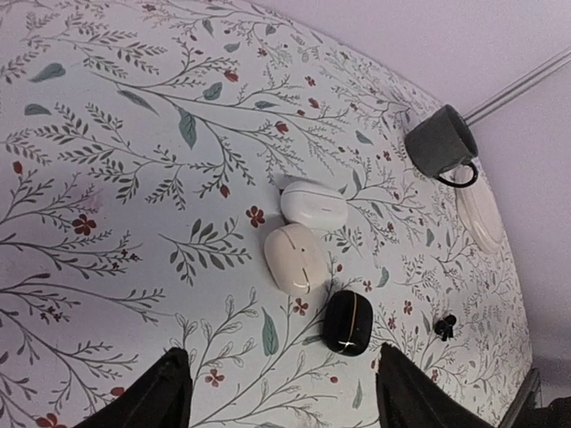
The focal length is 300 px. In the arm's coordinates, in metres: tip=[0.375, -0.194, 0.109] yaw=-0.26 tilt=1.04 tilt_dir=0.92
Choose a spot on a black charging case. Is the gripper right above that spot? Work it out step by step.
Black charging case: pixel (348, 323)
Where the gripper would land: (194, 355)
Gap right in the picture ≈ 0.111 m
Gap up in the picture ≈ 0.026 m
Picture right, in the arm's axes = (cos(yaw), sin(yaw)) = (cos(-0.26), sin(-0.26)) = (0.966, -0.257)
Picture up, in the arm's axes = (-sin(yaw), cos(yaw)) = (0.257, 0.966)
Move = gap right × picture right + gap up × picture up = 0.111 × (0.966, -0.257) + 0.026 × (0.257, 0.966) = (0.114, -0.003) m
Goal = tip + move = (0.375, -0.194) + (0.114, -0.003) = (0.489, -0.197) m
Length of the move = √(0.114² + (-0.003)²) = 0.114 m
Lined up (within 0.02 m)? 0.114 ≥ 0.02, so no
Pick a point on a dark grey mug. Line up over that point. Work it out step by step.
Dark grey mug: pixel (441, 144)
Where the gripper would land: (194, 355)
Gap right in the picture ≈ 0.291 m
Gap up in the picture ≈ 0.263 m
Picture right, in the arm's axes = (cos(yaw), sin(yaw)) = (cos(-0.26), sin(-0.26)) = (0.966, -0.257)
Picture up, in the arm's axes = (-sin(yaw), cos(yaw)) = (0.257, 0.966)
Move = gap right × picture right + gap up × picture up = 0.291 × (0.966, -0.257) + 0.263 × (0.257, 0.966) = (0.349, 0.179) m
Goal = tip + move = (0.375, -0.194) + (0.349, 0.179) = (0.724, -0.015) m
Length of the move = √(0.349² + 0.179²) = 0.392 m
Lined up before the move (within 0.02 m)? 0.392 ≥ 0.02, so no
